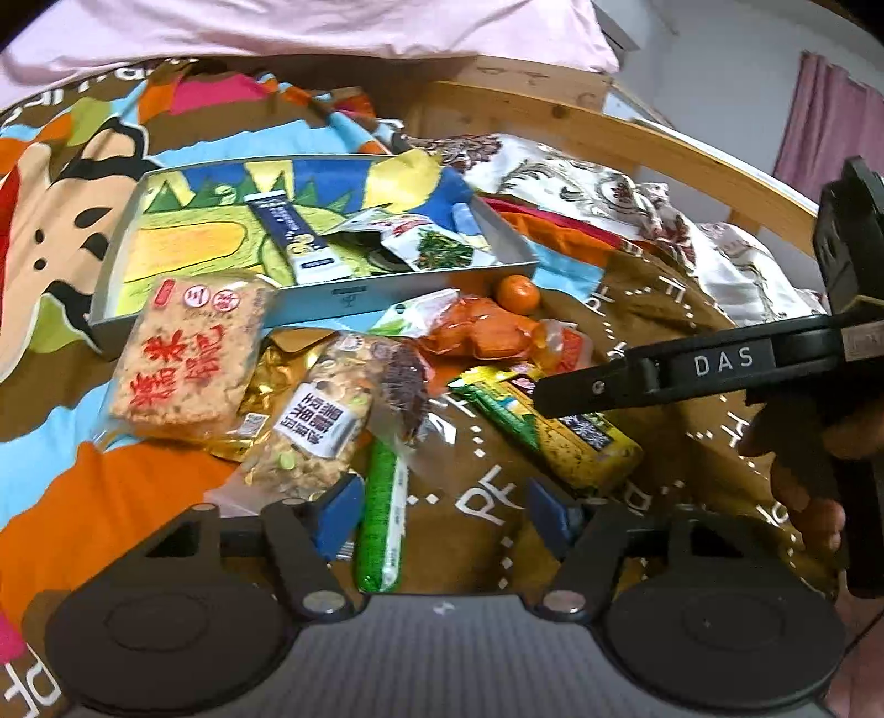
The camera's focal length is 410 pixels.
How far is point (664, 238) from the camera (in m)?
0.36
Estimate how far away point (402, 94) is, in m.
0.68
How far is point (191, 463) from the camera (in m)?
0.16
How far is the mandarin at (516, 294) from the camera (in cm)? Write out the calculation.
Real size: about 3.6 cm
Opposite edges: (501, 279), (534, 312)
Size in pixels = sqrt((534 - 501)^2 + (312 - 279)^2) = 47 px
Depth = focal length * real size / size in pixels = 410 * 3.6 / 47 = 31.4 cm
